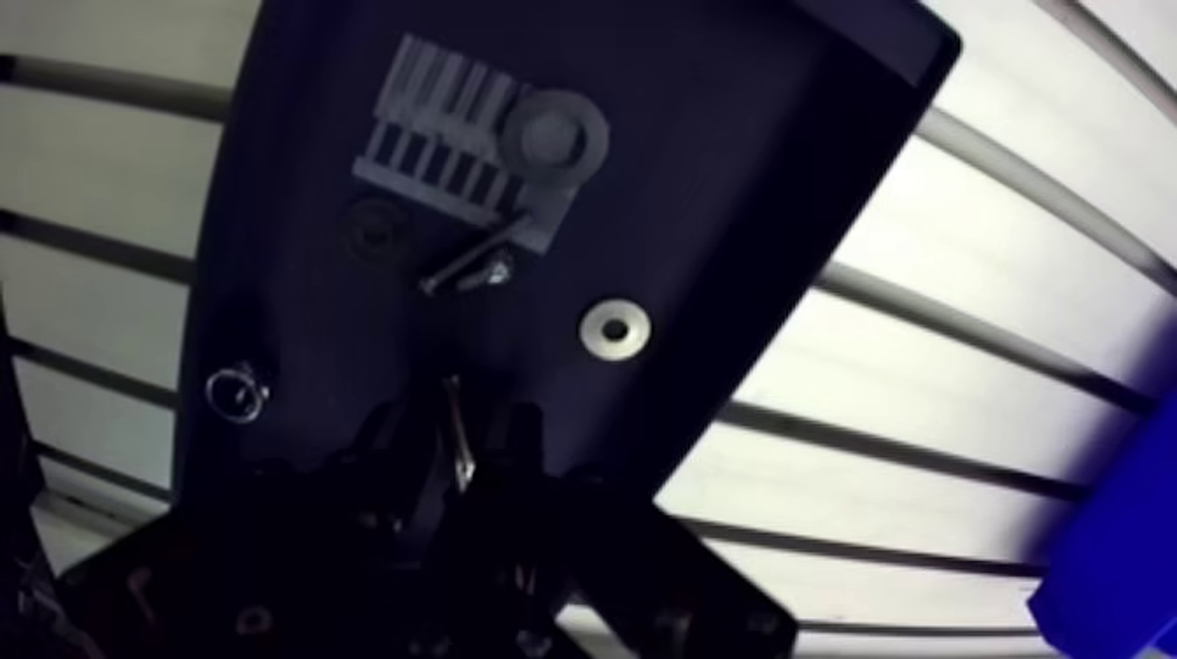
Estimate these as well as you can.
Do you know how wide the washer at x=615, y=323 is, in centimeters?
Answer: 1.8 cm
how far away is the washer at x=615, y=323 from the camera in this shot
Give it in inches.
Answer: 6.7 in
